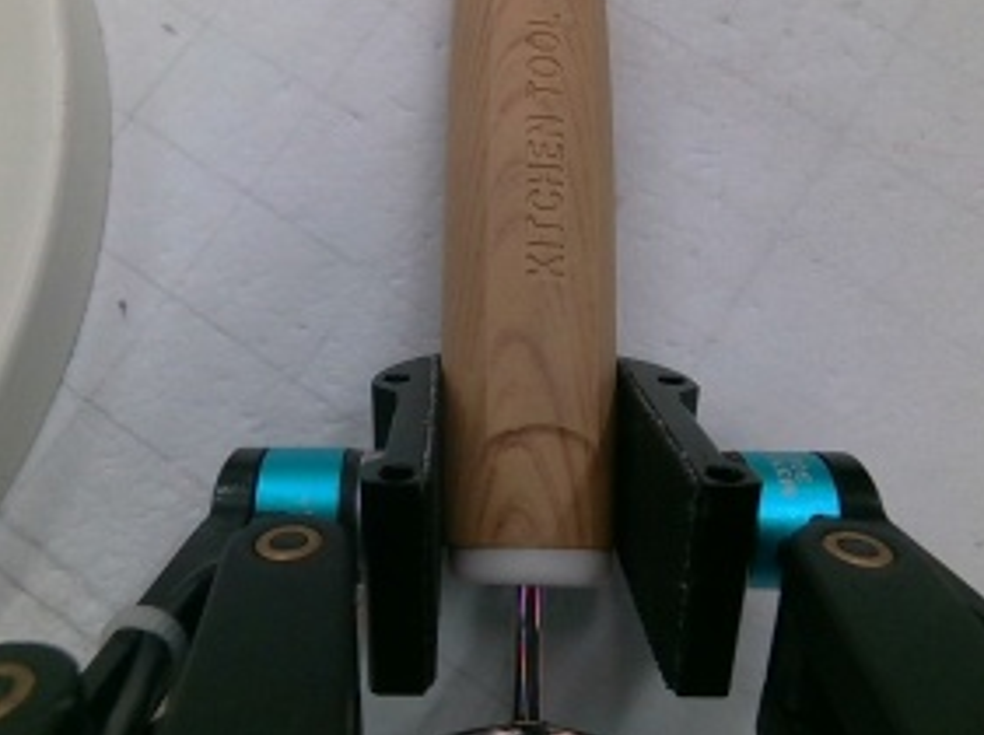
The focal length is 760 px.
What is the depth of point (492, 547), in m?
0.08
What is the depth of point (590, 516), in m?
0.08
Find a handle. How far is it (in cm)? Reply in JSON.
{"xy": [530, 183], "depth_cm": 8.7}
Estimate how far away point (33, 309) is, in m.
0.10
